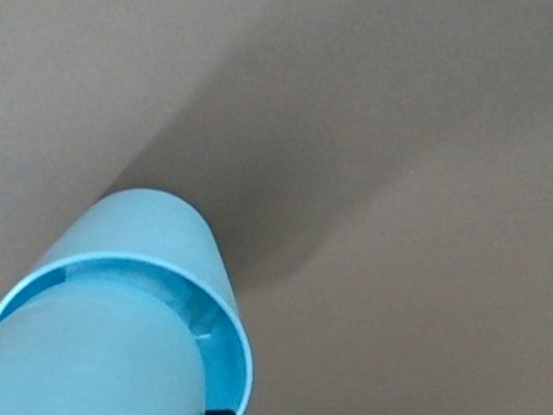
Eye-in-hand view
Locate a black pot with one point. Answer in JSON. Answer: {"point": null}
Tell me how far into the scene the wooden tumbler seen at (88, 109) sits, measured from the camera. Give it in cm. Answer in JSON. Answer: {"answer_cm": null}
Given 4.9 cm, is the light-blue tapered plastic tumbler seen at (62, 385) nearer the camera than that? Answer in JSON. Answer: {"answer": false}
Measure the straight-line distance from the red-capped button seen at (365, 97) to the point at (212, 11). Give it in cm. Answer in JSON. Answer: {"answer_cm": null}
